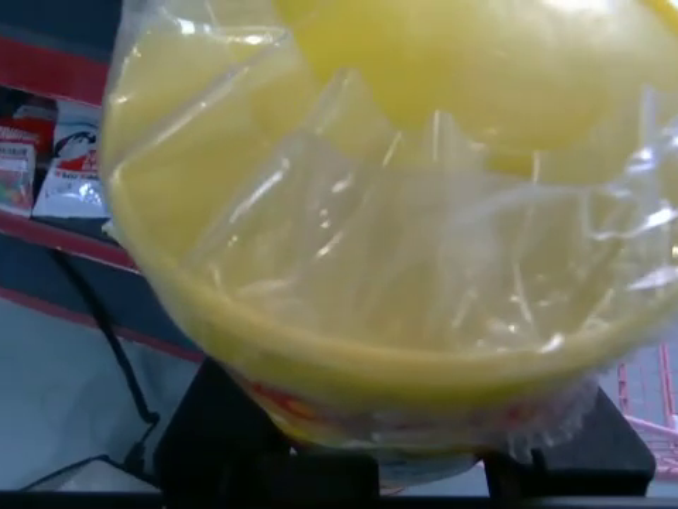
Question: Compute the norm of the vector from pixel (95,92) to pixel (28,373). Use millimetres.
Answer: The Euclidean distance from pixel (95,92) to pixel (28,373) measures 1038 mm.

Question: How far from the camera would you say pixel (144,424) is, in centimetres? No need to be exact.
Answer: The range from the camera to pixel (144,424) is 109 cm.

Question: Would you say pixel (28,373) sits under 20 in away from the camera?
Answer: no

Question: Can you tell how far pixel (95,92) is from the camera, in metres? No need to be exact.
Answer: From where the picture was taken, pixel (95,92) is about 0.38 m away.

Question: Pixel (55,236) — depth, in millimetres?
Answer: The camera is separated from pixel (55,236) by 766 mm.

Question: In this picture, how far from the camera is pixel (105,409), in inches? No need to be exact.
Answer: From the viewpoint of this photo, pixel (105,409) is 43 in away.

